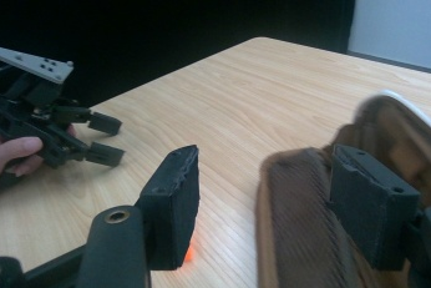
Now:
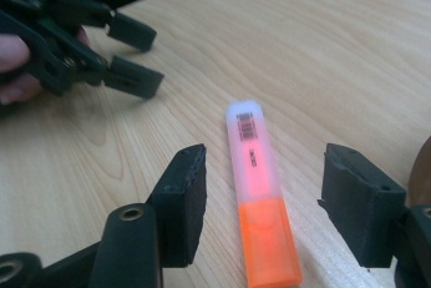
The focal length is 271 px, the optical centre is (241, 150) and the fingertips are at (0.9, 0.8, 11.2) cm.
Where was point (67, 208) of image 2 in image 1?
[59, 238]
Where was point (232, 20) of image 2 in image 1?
[174, 110]
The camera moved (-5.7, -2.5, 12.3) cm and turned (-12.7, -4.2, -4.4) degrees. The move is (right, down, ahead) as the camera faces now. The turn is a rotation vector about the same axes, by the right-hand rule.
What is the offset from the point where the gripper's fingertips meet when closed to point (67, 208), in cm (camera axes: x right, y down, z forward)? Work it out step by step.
Match in image 1: (59, 238)
Lens distortion: small
Corrected for the turn = (59, 238) rotated by (12.7, 4.2, 4.4) degrees = (89, 161)
Disparity in y = 161 - 208 = -47 px
Pixels from centre = 161 - 150 = 11 px
Depth = (focal length * move down - pixels from centre * move ahead) / disparity = (271 * (-2.5) - 11 * 12.3) / (-47) = (-677.5 - 135.3) / (-47) = -812.8 / (-47) = 17.3 cm
Right of the camera = (x - centre x) * depth / focal length = (67 - 241) * 17.3 / 271 = -11.1 cm
Down from the camera = (y - centre y) * depth / focal length = (208 - 150) * 17.3 / 271 = 3.7 cm
Offset = (right, down, depth) - fingertips = (-11.1, 3.7, 17.3) - (0.9, 0.8, 11.2) = (-12.0, 2.9, 6.1) cm
If I closed now, would that point be between the fingertips? no
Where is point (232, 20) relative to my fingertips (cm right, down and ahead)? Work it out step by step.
Match in image 1: (174, 110)
Lens distortion: small
Corrected for the turn = (174, 110) rotated by (12.7, 4.2, 4.4) degrees = (197, 42)
Disparity in x = 197 - 232 = -35 px
Pixels from centre = 197 - 241 = -44 px
Depth = (focal length * move right - pixels from centre * move ahead) / disparity = (271 * (-5.7) - (-44) * 12.3) / (-35) = (-1544.7 - (-541.2)) / (-35) = -1003.5 / (-35) = 28.7 cm
Right of the camera = (x - centre x) * depth / focal length = (232 - 241) * 28.7 / 271 = -1.0 cm
Down from the camera = (y - centre y) * depth / focal length = (20 - 150) * 28.7 / 271 = -13.8 cm
Offset = (right, down, depth) - fingertips = (-1.0, -13.8, 28.7) - (0.9, 0.8, 11.2) = (-1.9, -14.6, 17.5) cm
If I closed now, would that point be between the fingertips? no
